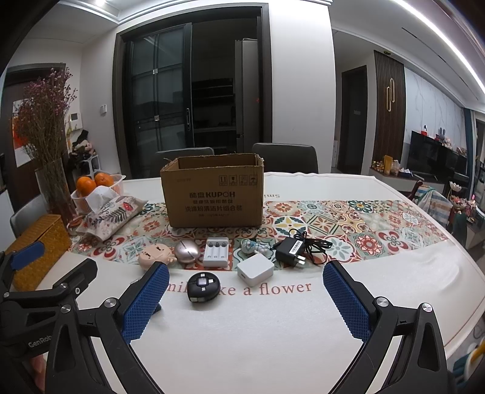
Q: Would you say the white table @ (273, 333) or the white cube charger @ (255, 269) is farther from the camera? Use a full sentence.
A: As for the white table and the white cube charger @ (255, 269), the farther away is the white cube charger.
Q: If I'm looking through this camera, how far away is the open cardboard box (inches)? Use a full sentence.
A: The estimated depth of the open cardboard box from the camera is 15.6 in.
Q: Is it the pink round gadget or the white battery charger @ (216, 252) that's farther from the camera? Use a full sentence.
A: Given the pink round gadget and the white battery charger @ (216, 252), the farther one from the lens is the white battery charger.
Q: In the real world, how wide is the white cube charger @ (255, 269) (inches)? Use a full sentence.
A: The width across the white cube charger @ (255, 269) works out to 2.3 in.
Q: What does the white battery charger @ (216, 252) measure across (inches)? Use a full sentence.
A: Edge to edge, the white battery charger @ (216, 252) spans 1.9 in.
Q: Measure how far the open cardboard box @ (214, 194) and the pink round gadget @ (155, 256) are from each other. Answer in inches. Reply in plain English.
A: Straight-line distance, the open cardboard box to the pink round gadget: 7.0 in.
